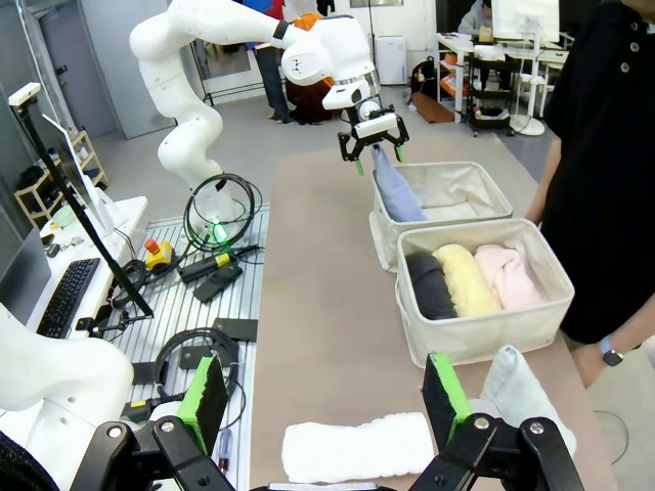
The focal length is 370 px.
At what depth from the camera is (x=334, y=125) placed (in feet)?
11.26

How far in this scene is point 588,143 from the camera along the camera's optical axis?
0.50m

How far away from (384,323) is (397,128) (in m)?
0.38

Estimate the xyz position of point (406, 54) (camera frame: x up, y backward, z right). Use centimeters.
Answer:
(243.7, -400.9, 96.2)

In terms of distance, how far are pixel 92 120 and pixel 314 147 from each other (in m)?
3.19

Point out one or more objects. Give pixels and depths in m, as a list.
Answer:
- white roll [358, 448]: 0.471 m

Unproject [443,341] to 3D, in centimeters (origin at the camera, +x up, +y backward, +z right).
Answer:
(-13.7, -55.5, 18.2)

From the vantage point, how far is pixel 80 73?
135.49 inches

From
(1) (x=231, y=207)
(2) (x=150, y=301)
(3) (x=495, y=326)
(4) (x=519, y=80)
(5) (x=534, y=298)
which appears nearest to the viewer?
(3) (x=495, y=326)

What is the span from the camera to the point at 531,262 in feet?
2.16

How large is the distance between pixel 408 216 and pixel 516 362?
0.46 m

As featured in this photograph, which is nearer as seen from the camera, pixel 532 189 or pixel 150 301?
pixel 150 301

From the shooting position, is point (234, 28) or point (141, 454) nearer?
point (141, 454)

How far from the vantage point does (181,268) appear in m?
1.05

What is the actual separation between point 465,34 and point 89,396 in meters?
3.94

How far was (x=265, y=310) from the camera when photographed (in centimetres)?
75.9

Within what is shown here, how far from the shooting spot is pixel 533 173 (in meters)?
2.52

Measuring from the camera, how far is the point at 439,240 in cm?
70.0
